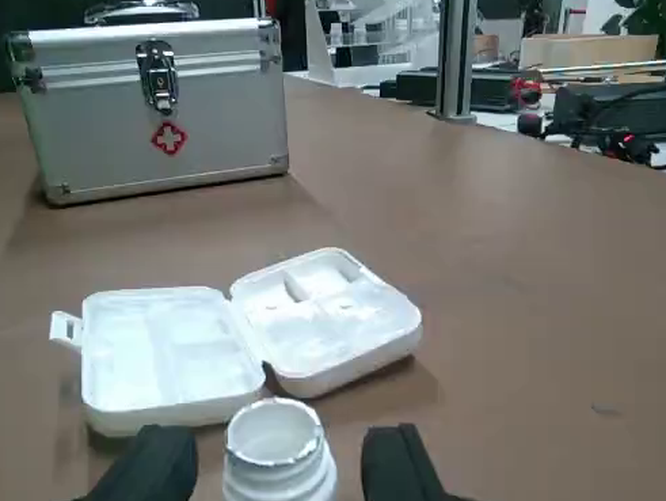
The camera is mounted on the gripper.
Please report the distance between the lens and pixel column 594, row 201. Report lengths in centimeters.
Maybe 47.0cm.

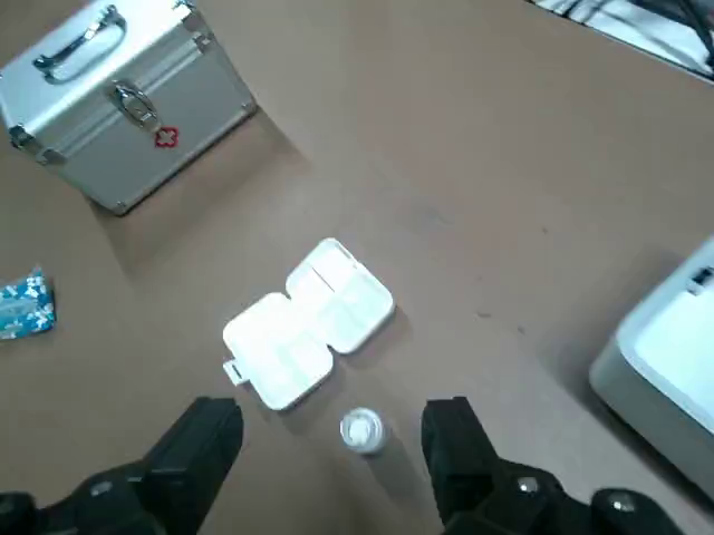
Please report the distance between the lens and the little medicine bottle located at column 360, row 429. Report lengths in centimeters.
Maybe 33.7cm.

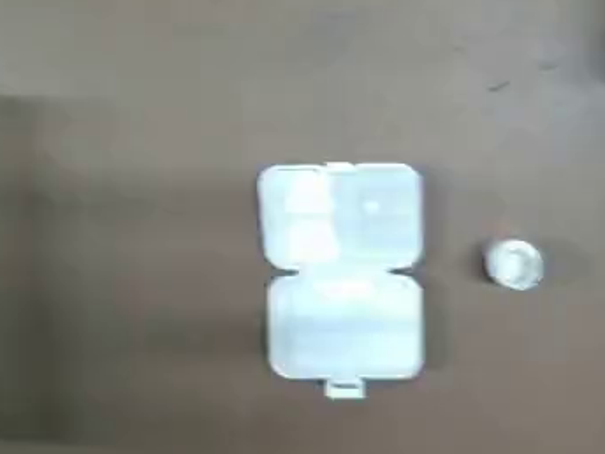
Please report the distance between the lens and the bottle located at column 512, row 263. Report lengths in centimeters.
Maybe 45.6cm.

